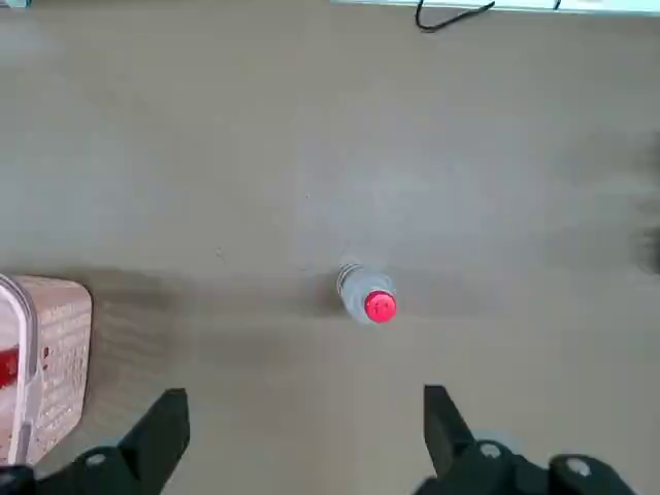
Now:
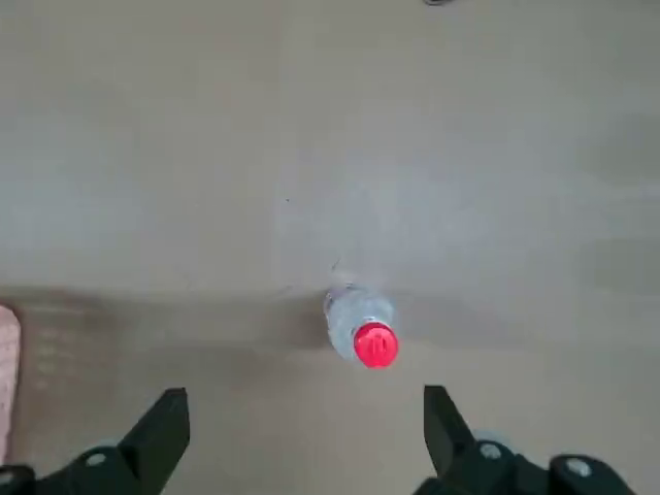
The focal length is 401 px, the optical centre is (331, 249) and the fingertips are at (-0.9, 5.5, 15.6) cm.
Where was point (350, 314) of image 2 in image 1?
[359, 285]
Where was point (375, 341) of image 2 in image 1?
[380, 304]
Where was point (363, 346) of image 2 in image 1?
[370, 308]
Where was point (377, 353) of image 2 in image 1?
[382, 312]
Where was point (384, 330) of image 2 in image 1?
[386, 296]
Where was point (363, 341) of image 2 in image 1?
[370, 304]
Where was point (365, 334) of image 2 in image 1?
[372, 299]
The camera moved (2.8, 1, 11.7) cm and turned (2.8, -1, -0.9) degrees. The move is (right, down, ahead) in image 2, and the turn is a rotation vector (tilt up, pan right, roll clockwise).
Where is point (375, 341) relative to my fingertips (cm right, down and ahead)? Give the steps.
Same point in image 1: (380, 304)
Lens distortion: small
Corrected for the turn = (380, 304) rotated by (-2.8, 1, 0.9) degrees = (387, 325)
Shift in y = 325 - 341 = -16 px
Pixels from centre = 325 - 249 = 76 px
Depth = (focal length * move down - pixels from centre * move ahead) / shift = (401 * 1 - 76 * 11.7) / (-16) = (401 - 889.2) / (-16) = -488.2 / (-16) = 30.5 cm
Right of the camera = (x - centre x) * depth / focal length = (375 - 331) * 30.5 / 401 = 3.3 cm
Down from the camera = (y - centre y) * depth / focal length = (341 - 249) * 30.5 / 401 = 7.0 cm
From the fingertips = (right, down, depth) - fingertips = (3.3, 7.0, 30.5) - (-0.9, 5.5, 15.6) = (4.2, 1.5, 14.9) cm
Is that point where the fingertips would close? no
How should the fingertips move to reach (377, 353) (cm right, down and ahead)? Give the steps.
Same point in image 1: (382, 312)
Lens distortion: small
Corrected for the turn = (382, 312) rotated by (-2.8, 1, 0.9) degrees = (388, 333)
Shift in y = 333 - 353 = -20 px
Pixels from centre = 333 - 249 = 84 px
Depth = (focal length * move down - pixels from centre * move ahead) / shift = (401 * 1 - 84 * 11.7) / (-20) = (401 - 982.8) / (-20) = -581.8 / (-20) = 29.1 cm
Right of the camera = (x - centre x) * depth / focal length = (377 - 331) * 29.1 / 401 = 3.3 cm
Down from the camera = (y - centre y) * depth / focal length = (353 - 249) * 29.1 / 401 = 7.5 cm
From the fingertips = (right, down, depth) - fingertips = (3.3, 7.5, 29.1) - (-0.9, 5.5, 15.6) = (4.2, 2.0, 13.5) cm
Is that point where the fingertips would close? no
